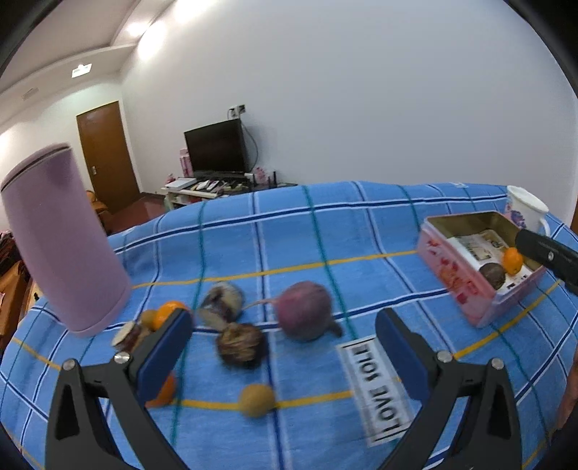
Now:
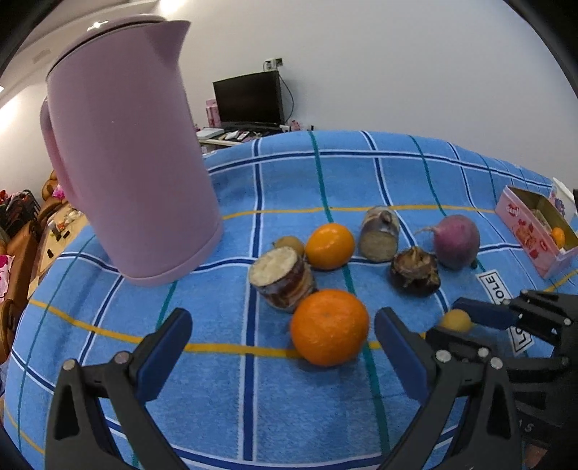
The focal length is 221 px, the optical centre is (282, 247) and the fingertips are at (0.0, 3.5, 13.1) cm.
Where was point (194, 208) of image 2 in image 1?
[98, 285]
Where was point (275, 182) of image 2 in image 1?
[169, 256]
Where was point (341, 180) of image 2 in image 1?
[219, 250]
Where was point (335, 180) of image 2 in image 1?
[214, 250]
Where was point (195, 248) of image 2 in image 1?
[103, 313]
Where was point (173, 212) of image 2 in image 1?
[84, 289]
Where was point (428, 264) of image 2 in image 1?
[242, 341]
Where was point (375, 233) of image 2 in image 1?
[203, 309]
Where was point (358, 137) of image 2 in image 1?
[243, 203]
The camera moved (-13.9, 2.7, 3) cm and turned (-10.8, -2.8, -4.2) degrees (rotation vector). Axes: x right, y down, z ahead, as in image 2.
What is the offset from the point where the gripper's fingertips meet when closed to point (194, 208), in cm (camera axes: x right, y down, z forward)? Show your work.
Match in image 1: (98, 285)
Lens distortion: too large to triangulate
Estimated depth ≈ 17.9 cm
Right of the camera ≈ -7.6 cm
Down from the camera ≈ -3.3 cm
Offset = (right, down, depth) - fingertips = (-7.6, -3.3, 17.9) - (0.0, 3.5, 13.1) = (-7.6, -6.8, 4.8) cm
Would the fingertips close on that exact spot? no
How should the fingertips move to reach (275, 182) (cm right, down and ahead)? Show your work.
Match in image 1: (169, 256)
Lens distortion: too large to triangulate
Estimated depth ≈ 26.2 cm
Right of the camera ≈ -0.9 cm
Down from the camera ≈ -7.9 cm
Offset = (right, down, depth) - fingertips = (-0.9, -7.9, 26.2) - (0.0, 3.5, 13.1) = (-0.9, -11.4, 13.1) cm
Would the fingertips close on that exact spot? no
